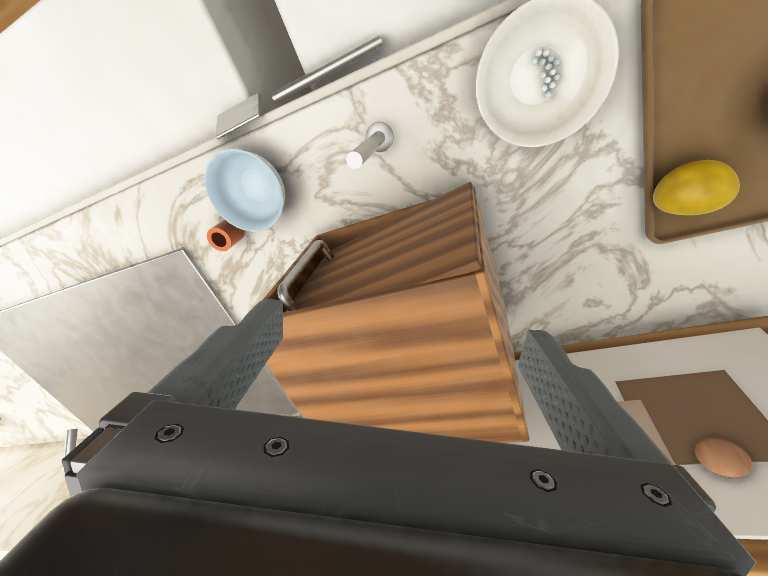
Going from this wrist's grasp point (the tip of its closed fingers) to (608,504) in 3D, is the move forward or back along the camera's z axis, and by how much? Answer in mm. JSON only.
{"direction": "back", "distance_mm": 101}

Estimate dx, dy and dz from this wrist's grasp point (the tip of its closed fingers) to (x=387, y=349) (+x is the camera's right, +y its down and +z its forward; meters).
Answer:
(-0.004, 0.050, 0.245)

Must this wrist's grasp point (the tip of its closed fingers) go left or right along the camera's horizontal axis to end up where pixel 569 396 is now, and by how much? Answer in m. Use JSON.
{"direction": "right", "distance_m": 0.053}

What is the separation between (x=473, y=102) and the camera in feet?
1.645

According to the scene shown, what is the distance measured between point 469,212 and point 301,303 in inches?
10.26

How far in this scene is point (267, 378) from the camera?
90.1cm

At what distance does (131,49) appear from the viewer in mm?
585

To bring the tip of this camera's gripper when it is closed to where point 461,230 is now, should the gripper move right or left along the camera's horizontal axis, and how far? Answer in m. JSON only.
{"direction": "right", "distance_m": 0.082}

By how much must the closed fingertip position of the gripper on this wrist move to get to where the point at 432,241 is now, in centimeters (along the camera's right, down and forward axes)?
(5.1, -7.8, 26.7)

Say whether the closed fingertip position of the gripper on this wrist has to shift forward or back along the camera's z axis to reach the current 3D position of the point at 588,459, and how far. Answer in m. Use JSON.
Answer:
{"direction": "back", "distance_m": 0.091}

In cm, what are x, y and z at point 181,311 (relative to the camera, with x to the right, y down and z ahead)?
(-47.8, 5.5, 82.6)

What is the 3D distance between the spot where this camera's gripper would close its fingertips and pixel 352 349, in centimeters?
26.4

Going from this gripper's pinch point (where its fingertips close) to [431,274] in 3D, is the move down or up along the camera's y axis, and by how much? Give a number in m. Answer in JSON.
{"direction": "up", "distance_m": 0.035}

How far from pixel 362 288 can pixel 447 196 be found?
0.752 feet

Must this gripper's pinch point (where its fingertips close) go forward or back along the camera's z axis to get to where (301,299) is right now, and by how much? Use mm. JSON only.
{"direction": "forward", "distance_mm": 351}

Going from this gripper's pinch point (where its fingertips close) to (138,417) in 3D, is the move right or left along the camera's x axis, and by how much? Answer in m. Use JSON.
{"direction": "left", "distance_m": 0.057}

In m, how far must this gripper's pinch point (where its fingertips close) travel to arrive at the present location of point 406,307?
0.208

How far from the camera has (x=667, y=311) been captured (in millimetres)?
618

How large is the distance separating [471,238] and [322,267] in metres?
0.296

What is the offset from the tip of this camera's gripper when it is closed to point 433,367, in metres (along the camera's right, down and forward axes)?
(0.050, 0.072, 0.247)
